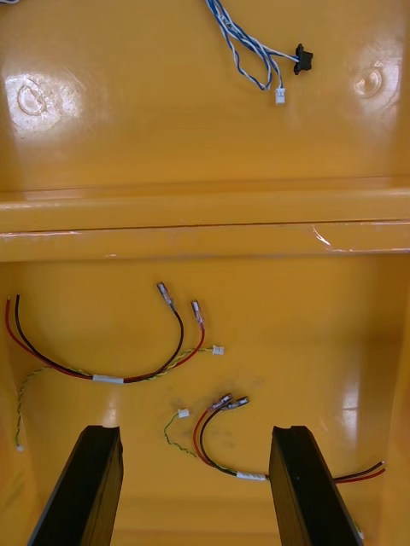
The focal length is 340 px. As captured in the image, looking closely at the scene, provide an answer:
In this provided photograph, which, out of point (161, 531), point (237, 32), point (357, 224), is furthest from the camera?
point (161, 531)

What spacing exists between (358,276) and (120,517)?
29.3 centimetres

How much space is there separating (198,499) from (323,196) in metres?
0.28

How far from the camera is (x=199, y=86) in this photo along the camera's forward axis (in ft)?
0.68

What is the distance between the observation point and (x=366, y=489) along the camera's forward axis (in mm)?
283

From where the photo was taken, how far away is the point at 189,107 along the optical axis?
0.21 meters

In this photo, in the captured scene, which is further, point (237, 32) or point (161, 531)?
point (161, 531)

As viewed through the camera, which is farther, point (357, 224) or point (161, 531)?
point (161, 531)

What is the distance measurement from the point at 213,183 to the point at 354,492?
283mm

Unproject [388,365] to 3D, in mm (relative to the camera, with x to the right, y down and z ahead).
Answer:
(143, 70, 251)

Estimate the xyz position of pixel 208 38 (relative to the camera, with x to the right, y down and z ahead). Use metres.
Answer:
(0.007, -0.140, 0.199)

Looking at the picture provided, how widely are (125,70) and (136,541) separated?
1.267 feet

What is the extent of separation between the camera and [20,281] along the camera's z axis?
0.25m

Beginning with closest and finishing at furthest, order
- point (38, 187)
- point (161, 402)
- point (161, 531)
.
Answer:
1. point (38, 187)
2. point (161, 402)
3. point (161, 531)

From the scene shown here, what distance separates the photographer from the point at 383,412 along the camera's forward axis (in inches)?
10.32

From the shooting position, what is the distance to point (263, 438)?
273mm

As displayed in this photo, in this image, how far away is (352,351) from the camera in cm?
24.9

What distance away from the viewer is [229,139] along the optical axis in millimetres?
213

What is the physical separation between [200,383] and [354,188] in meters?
0.18

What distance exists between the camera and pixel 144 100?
0.21m

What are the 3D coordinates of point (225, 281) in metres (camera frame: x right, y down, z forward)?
(0.020, 0.006, 0.239)

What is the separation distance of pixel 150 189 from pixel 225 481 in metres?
0.25

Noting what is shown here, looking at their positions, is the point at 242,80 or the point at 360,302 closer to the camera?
the point at 242,80
